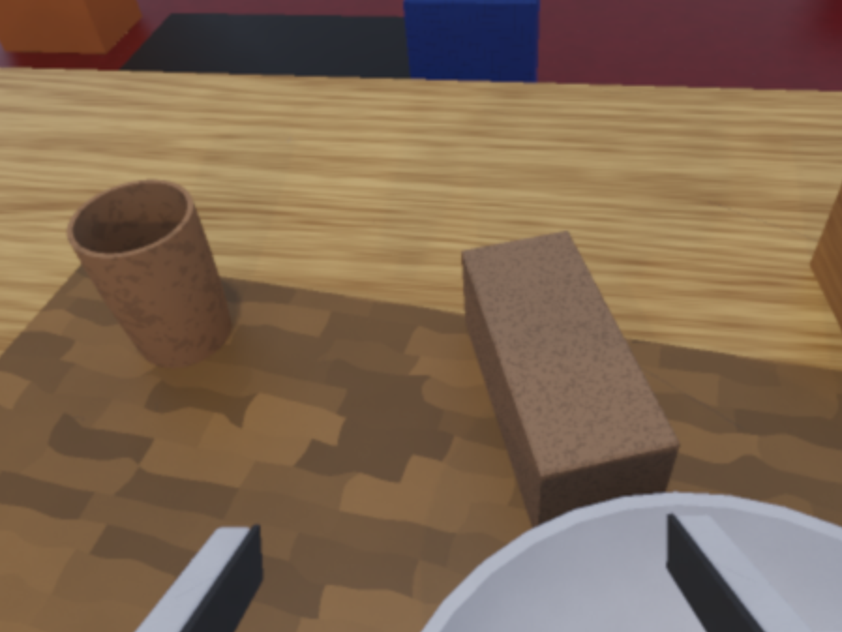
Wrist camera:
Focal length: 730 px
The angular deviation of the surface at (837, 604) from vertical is 28 deg.
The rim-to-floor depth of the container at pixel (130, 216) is 0.049 meters.
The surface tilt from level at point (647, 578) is 53 deg.
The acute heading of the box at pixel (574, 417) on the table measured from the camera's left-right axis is 79 deg.
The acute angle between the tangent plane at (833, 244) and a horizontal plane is 90 deg.
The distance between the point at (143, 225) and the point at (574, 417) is 0.160 meters.
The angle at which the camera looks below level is 46 deg.
